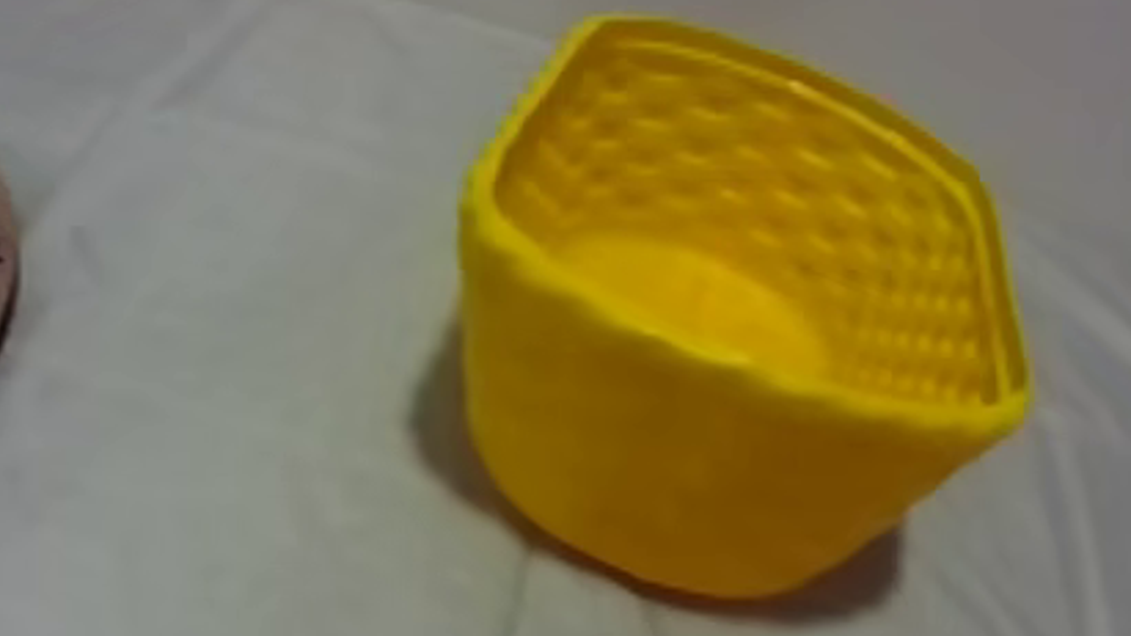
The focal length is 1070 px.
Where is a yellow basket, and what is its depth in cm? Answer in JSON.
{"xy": [694, 411], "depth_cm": 27.7}
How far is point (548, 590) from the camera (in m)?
0.334
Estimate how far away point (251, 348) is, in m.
0.367
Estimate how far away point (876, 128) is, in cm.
42.8
